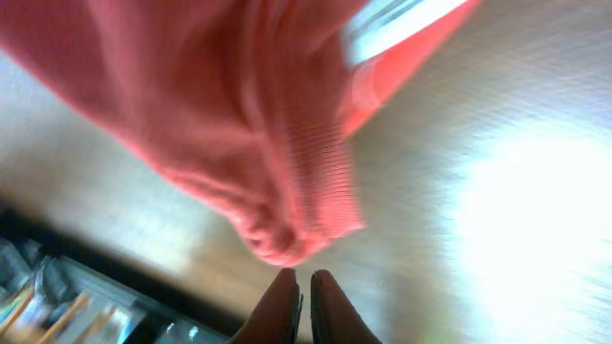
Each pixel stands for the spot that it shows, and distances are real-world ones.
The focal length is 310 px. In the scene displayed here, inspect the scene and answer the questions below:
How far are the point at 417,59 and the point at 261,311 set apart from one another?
3.44 inches

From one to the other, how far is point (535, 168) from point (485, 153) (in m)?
0.018

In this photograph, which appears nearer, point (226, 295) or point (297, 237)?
point (297, 237)

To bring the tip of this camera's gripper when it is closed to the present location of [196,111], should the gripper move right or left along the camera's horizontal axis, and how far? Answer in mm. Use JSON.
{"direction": "left", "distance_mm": 28}

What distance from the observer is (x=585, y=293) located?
0.139 metres

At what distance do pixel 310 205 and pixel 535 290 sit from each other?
0.417 ft

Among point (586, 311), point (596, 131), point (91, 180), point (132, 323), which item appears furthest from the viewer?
point (132, 323)

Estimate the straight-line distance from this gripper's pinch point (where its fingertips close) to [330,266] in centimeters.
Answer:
9.8

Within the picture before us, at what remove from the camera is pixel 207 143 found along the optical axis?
8.8 centimetres

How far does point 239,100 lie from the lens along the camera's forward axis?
86 mm

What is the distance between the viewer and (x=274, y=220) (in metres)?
0.106

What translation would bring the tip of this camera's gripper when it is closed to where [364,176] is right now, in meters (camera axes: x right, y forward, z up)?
(0.029, 0.048, 0.032)

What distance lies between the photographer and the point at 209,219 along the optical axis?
20.2cm

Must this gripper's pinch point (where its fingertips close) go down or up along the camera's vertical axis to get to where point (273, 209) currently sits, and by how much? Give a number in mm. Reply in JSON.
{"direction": "up", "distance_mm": 22}

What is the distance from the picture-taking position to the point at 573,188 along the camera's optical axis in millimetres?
115

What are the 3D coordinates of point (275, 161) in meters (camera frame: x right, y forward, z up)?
(-0.008, 0.093, 0.003)

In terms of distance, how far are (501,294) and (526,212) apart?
0.180ft

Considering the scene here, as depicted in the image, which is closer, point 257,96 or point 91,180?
point 257,96

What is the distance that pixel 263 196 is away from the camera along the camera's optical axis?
0.100 meters

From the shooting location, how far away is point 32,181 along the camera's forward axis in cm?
25.7

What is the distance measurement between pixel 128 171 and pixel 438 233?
0.190 meters

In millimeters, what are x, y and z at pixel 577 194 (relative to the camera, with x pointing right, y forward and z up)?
(103, 116, -9)

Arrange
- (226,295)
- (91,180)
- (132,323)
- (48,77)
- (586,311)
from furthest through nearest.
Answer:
(132,323)
(226,295)
(91,180)
(586,311)
(48,77)

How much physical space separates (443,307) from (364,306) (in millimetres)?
48

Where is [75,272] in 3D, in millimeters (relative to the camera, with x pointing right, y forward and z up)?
(-226, 304, -101)

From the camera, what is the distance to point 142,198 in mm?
215
